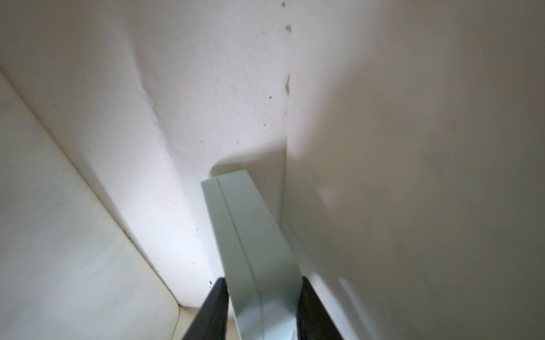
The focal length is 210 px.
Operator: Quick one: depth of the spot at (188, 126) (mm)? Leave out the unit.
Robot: 99
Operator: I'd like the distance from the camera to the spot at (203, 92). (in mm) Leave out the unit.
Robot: 87
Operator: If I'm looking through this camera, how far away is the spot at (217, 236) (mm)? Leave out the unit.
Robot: 89
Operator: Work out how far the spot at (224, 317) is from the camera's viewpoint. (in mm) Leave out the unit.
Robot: 80
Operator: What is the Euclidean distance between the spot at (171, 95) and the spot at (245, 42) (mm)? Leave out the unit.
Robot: 37
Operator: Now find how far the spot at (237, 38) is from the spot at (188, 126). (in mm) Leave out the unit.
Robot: 44
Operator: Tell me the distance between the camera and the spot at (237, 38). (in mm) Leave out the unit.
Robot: 76
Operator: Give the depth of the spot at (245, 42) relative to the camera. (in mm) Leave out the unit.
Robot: 76
